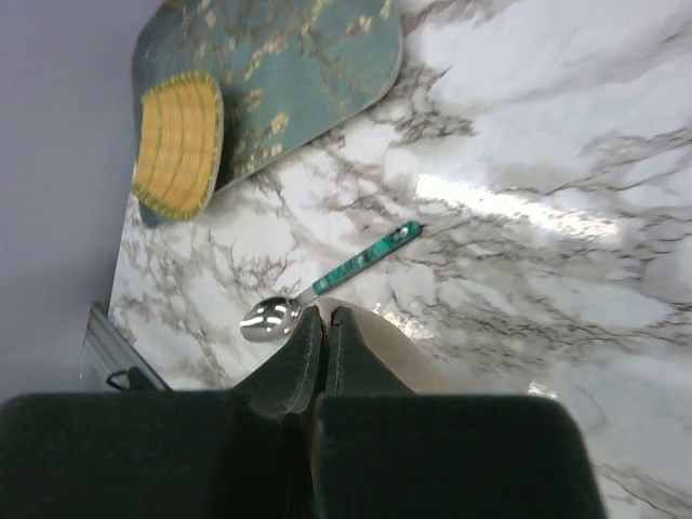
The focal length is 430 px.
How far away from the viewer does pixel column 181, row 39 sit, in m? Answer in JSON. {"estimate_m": 0.570}
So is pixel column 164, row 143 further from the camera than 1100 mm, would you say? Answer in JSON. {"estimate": false}
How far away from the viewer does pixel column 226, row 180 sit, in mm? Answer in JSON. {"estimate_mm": 483}
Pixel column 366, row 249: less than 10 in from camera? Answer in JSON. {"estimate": false}
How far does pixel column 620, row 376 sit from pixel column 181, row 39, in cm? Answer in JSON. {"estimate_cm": 62.4}
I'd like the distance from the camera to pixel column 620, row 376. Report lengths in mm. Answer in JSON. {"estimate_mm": 239}
